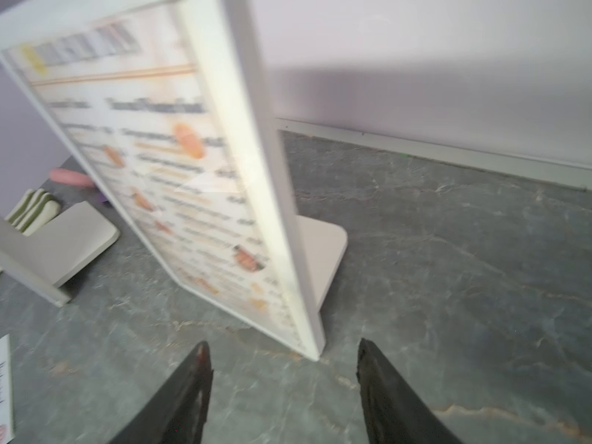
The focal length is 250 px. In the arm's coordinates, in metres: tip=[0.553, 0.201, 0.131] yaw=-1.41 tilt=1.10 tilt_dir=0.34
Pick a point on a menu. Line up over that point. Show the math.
Menu: at (111, 76)
Spot straight below the gripper: (335, 380)
Error right in the picture ≈ -0.044 m
Error up in the picture ≈ 0.083 m
Picture right, in the arm's axes = (cos(yaw), sin(yaw)) = (cos(-1.41), sin(-1.41)) = (0.160, -0.987)
Picture up, in the arm's axes = (-sin(yaw), cos(yaw)) = (0.987, 0.160)
Move = error right × picture right + error up × picture up = -0.044 × (0.160, -0.987) + 0.083 × (0.987, 0.160) = (0.075, 0.057) m
Target = tip + move = (0.553, 0.201) + (0.075, 0.057) = (0.628, 0.258) m
Length of the move = √(0.075² + 0.057²) = 0.094 m
Already lined up (within 0.02 m)? 0.094 ≥ 0.02, so no
